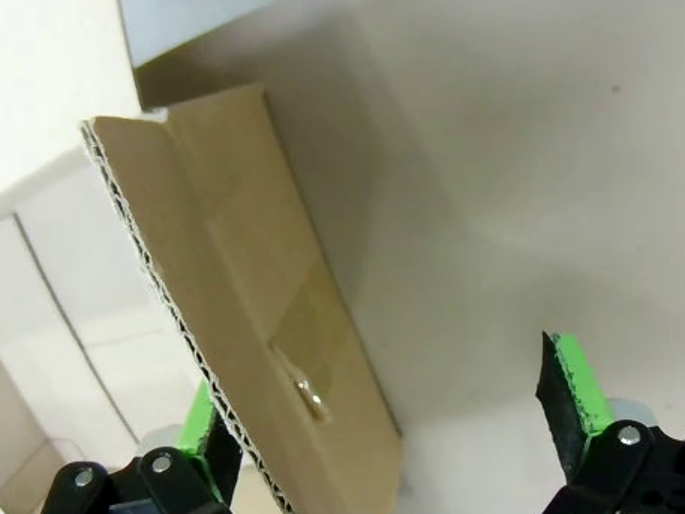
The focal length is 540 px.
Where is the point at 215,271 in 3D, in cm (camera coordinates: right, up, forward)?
(-4.3, -0.5, 18.3)

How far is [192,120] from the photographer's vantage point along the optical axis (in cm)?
19.5

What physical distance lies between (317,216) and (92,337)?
212mm

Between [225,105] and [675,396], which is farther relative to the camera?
[675,396]

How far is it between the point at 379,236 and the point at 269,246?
0.089m

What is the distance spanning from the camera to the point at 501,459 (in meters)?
0.350

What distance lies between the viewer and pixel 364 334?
0.332 metres

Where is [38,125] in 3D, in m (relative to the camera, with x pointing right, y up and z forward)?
(-0.131, 0.055, 0.204)

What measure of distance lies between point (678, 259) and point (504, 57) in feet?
0.493

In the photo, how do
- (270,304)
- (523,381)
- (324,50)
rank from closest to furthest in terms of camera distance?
(270,304) → (324,50) → (523,381)

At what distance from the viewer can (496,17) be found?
9.57 inches

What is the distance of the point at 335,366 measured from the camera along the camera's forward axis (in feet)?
0.870

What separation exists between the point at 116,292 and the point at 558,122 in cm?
30.3

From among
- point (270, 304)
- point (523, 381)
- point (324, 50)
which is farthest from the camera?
point (523, 381)

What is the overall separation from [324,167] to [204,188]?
0.113 meters

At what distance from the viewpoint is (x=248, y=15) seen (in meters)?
0.271

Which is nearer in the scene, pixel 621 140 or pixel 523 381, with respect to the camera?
pixel 621 140

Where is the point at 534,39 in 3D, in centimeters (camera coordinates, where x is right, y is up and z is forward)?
(9.4, 10.7, 24.3)

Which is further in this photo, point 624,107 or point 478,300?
point 478,300

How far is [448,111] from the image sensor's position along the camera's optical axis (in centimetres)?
26.8

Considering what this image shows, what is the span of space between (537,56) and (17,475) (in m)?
0.527

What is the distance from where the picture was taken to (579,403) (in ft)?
0.360

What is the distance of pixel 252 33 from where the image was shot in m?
0.274
